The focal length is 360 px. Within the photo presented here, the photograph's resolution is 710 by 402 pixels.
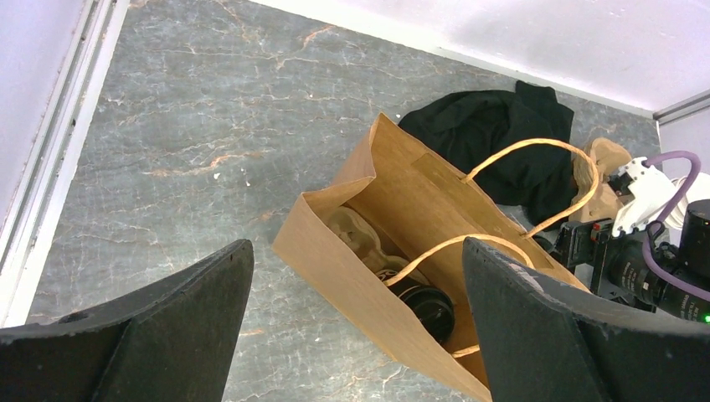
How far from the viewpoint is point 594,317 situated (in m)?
0.072

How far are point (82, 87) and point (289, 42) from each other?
1.060 ft

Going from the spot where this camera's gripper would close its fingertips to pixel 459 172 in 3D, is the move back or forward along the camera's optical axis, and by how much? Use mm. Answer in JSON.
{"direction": "forward", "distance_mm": 155}

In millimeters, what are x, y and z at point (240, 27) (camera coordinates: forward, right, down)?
(610, -204, -297)

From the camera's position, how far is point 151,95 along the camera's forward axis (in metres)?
0.549

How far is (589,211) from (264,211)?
1.901 ft

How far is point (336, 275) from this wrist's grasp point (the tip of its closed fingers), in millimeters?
220

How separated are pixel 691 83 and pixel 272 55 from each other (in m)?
0.849

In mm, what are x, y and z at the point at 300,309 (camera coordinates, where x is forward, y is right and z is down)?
(540, -89, 160)

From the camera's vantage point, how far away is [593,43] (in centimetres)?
67.3

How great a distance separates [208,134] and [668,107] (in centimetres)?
99.5

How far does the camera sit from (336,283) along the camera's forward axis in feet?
1.291

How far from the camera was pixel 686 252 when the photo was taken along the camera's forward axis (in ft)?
1.056

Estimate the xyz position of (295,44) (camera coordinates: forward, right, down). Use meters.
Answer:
(0.630, -0.113, -0.275)

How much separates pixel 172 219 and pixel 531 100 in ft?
2.229

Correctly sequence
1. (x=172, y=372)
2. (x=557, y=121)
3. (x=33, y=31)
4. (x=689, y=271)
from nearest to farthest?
(x=172, y=372), (x=689, y=271), (x=33, y=31), (x=557, y=121)

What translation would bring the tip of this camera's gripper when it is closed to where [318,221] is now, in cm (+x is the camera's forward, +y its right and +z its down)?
(11.5, -2.9, -0.5)

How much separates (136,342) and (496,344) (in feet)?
0.323

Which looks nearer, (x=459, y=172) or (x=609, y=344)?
(x=609, y=344)

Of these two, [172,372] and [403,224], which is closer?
[172,372]

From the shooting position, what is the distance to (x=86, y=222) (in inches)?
19.31

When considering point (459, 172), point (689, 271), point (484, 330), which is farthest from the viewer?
point (689, 271)

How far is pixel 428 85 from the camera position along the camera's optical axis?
68.5 cm

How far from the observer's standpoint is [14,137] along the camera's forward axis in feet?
1.600

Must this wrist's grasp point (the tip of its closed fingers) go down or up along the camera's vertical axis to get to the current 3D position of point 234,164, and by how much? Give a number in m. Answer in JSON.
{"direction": "up", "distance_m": 0.077}

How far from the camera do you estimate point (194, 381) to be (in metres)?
0.096

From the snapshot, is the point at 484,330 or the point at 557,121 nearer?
the point at 484,330
